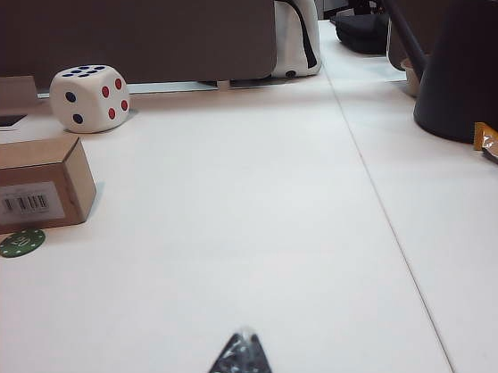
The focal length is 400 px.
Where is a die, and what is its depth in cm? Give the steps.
Position in the image: (89, 97)
Endpoints: (83, 66), (96, 132)
Apparent span = sqrt((96 - 83)**2 + (132 - 66)**2) = 67 px
Actual span ~ 10.3 cm
Distance = focal length * actual span / apparent span = 400 * 10.3 / 67 = 61.5 cm
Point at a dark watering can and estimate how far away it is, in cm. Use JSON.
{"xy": [478, 62], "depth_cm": 47.6}
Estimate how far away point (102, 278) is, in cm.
32.7
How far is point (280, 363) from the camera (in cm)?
25.4
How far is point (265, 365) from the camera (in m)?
0.254
